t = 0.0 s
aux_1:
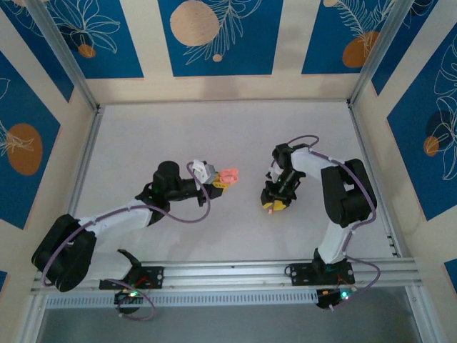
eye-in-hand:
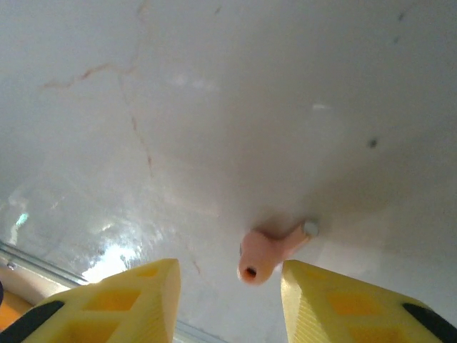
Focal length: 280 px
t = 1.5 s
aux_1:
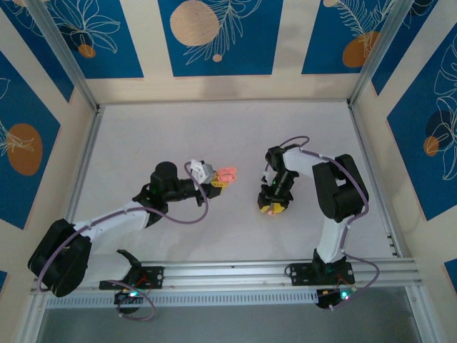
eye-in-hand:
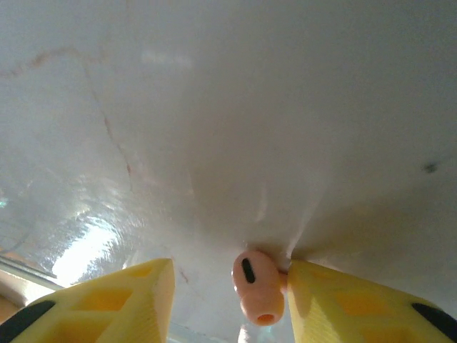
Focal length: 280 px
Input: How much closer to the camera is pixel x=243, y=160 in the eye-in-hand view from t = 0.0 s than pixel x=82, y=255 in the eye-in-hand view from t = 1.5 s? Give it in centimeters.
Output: 8.9 centimeters
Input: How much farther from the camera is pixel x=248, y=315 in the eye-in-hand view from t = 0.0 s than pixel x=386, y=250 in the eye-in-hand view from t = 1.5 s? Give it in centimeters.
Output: 10.3 centimeters
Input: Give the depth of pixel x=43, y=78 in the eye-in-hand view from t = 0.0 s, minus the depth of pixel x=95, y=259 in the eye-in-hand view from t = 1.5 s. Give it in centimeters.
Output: -7.5 centimeters
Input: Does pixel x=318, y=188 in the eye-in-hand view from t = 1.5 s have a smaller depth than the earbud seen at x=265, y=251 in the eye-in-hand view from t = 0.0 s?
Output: yes
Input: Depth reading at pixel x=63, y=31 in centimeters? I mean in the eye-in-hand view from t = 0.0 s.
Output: 7.8 centimeters
